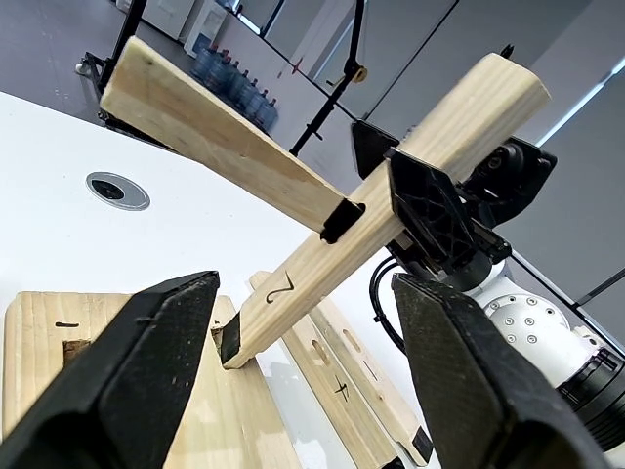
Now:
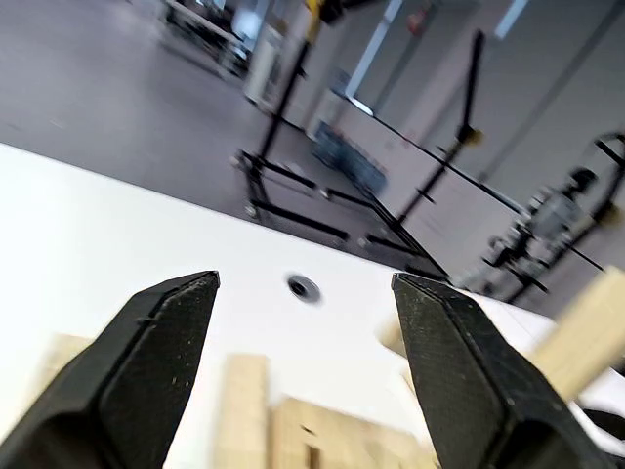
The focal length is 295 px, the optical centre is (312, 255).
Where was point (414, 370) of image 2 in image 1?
on the gripper
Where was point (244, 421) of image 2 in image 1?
out of view
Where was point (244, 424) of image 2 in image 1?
out of view
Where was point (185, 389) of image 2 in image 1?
on the gripper
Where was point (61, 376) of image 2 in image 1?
on the gripper
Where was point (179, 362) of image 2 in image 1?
on the gripper
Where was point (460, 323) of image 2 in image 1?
on the gripper
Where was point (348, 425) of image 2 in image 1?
hidden
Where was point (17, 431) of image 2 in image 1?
on the gripper
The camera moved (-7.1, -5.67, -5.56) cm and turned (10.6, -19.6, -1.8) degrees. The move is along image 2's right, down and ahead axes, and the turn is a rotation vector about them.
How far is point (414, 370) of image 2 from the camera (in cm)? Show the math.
Same point in image 1: it moves with the camera, so can't triangulate
Depth ~ 8.6 cm
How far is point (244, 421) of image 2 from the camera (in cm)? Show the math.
Same point in image 1: out of view, so can't triangulate
Depth ~ 21.6 cm
